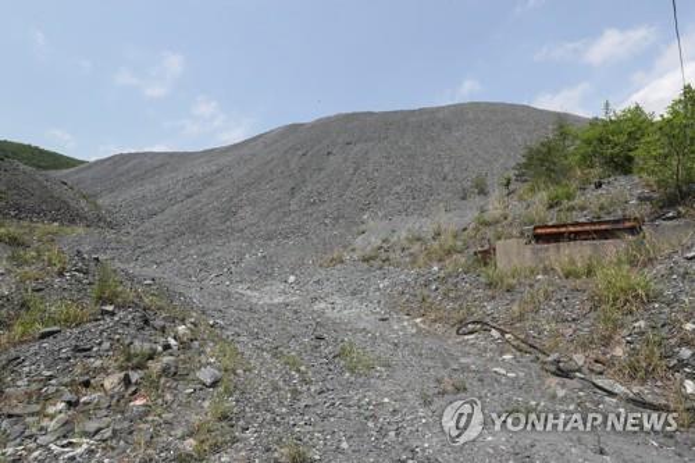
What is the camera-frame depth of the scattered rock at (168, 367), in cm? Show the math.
Opposite edges: (169, 355), (169, 376)
Physical size across the line of sight: about 19.9 cm
Apparent size = 376 - 355 = 21 px
Focal length: about 430 px
Distance = focal length * physical size / apparent size = 430 * 19.9 / 21 = 407.5 cm
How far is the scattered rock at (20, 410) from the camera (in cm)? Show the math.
Opposite edges: (0, 411), (41, 410)
Physical size across the line of sight: about 33.4 cm
Apparent size = sqrt((41 - 0)^2 + (411 - 410)^2) = 41 px
Distance = focal length * physical size / apparent size = 430 * 33.4 / 41 = 350.3 cm
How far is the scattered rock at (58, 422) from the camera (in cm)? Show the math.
Opposite edges: (47, 430), (68, 415)
Physical size across the line of sight: about 19.9 cm
Apparent size = sqrt((68 - 47)^2 + (430 - 415)^2) = 26 px
Distance = focal length * physical size / apparent size = 430 * 19.9 / 26 = 329.1 cm
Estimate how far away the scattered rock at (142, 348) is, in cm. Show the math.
Opposite edges: (130, 345), (156, 353)
Physical size across the line of sight: about 27.6 cm
Apparent size = sqrt((156 - 130)^2 + (353 - 345)^2) = 27 px
Distance = focal length * physical size / apparent size = 430 * 27.6 / 27 = 439.6 cm
